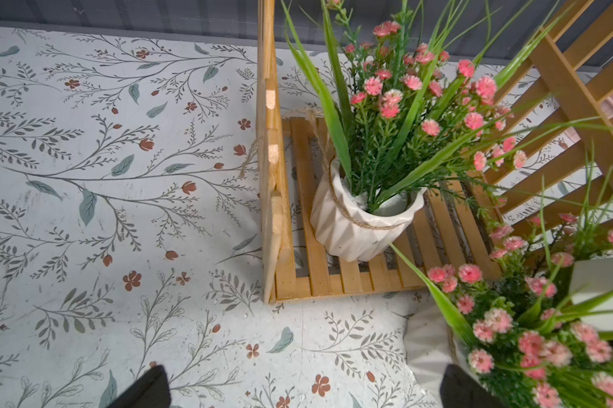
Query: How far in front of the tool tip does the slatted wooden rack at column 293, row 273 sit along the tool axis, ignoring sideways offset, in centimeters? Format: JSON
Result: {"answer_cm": 15}
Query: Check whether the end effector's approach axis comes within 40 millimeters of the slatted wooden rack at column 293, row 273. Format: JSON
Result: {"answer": false}
